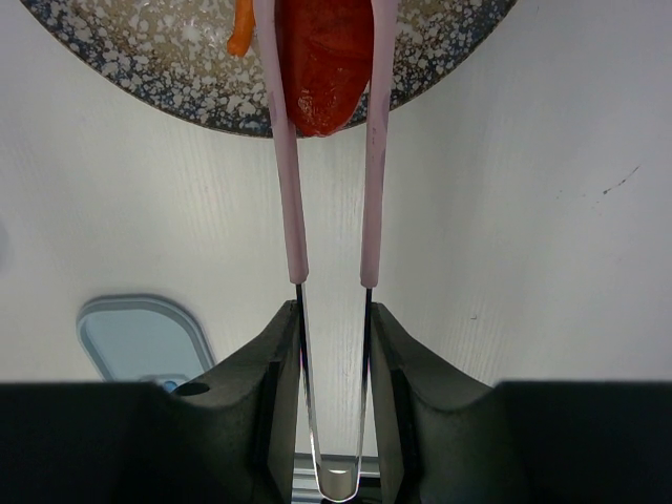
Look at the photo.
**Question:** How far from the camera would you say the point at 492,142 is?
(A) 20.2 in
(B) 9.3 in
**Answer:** B

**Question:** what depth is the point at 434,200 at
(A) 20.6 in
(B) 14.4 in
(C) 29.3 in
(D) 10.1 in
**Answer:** D

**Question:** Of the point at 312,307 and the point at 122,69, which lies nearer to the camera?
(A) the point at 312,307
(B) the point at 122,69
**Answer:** B

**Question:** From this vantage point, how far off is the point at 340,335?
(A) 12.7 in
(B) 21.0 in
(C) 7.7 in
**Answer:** A

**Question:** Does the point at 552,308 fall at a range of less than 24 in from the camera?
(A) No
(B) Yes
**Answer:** B

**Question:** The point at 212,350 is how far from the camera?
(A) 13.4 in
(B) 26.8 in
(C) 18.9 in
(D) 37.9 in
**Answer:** A

